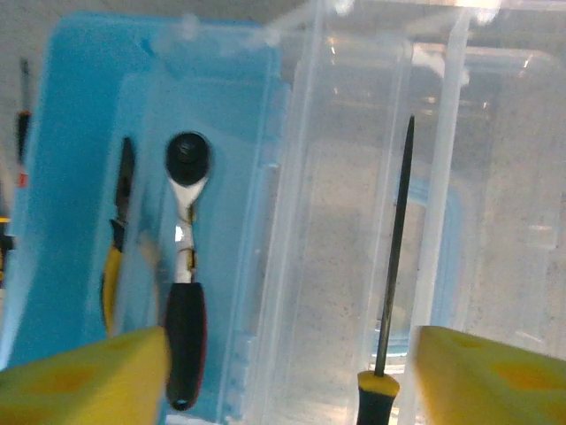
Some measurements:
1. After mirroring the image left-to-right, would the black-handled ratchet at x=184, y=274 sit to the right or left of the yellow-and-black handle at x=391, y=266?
Right.
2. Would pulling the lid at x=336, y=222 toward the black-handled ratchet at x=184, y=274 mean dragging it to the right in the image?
No.
